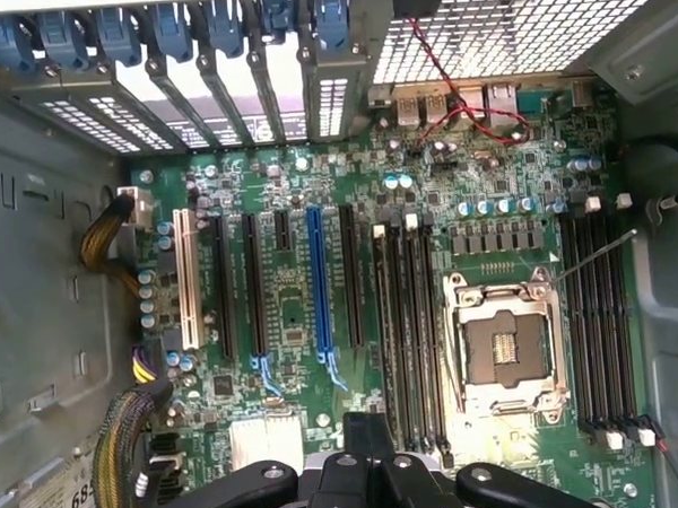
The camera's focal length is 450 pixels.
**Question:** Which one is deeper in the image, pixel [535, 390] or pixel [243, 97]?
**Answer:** Pixel [535, 390].

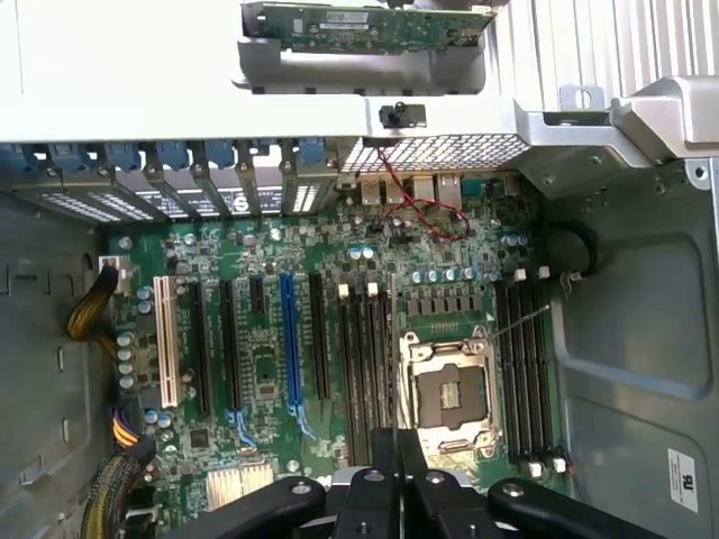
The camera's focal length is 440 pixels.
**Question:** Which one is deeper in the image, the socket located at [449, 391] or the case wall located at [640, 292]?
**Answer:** The socket.

